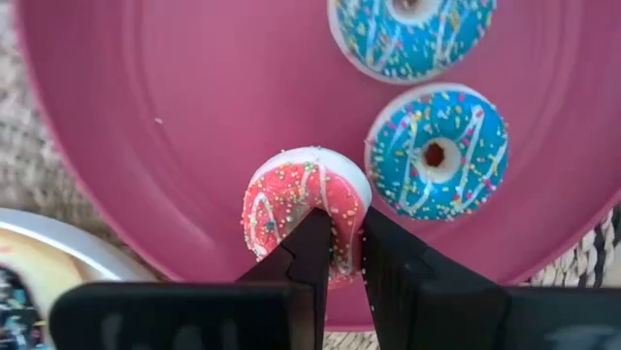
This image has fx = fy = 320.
The pink donut at (306, 211) appears at a camera distance of 0.097 m.
In the depth comparison of the point at (412, 72) and the point at (460, 227), the closer one is the point at (412, 72).
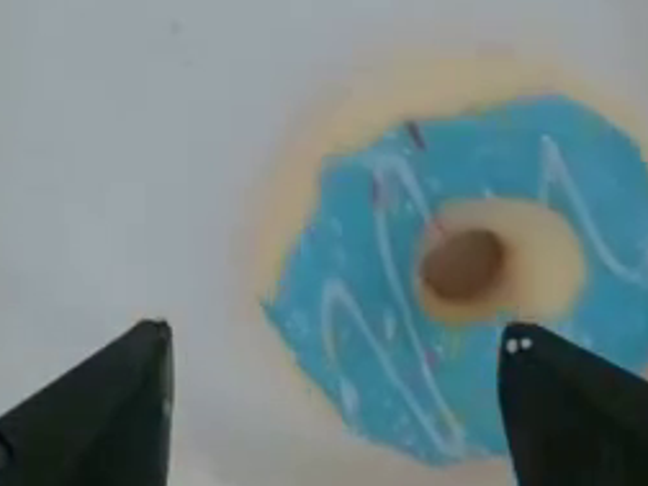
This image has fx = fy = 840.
The white plate at (91, 78) appears at a camera distance of 0.168 m.
In the depth comparison of the point at (253, 423) and the point at (114, 345), the closer one is the point at (114, 345).
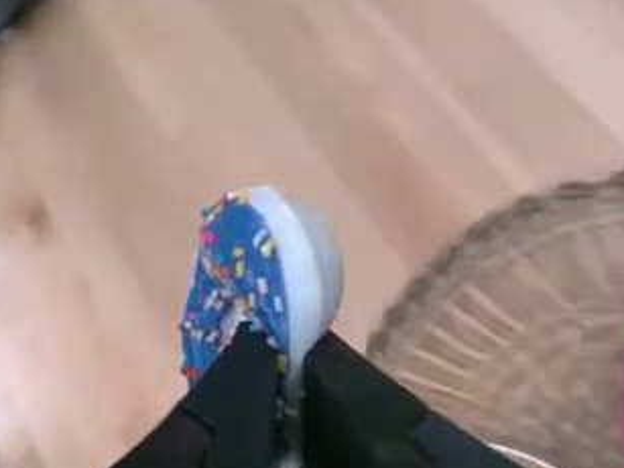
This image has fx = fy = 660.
The small blue sprinkled donut at (251, 279) appears at a camera distance of 0.111 m.
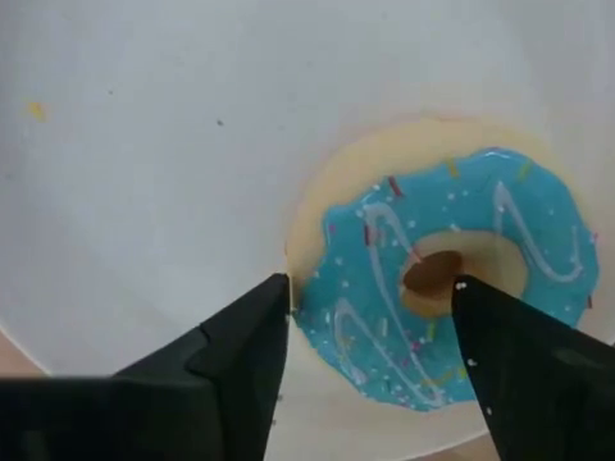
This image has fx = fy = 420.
The point at (246, 402) appears at a camera distance of 0.071 m.
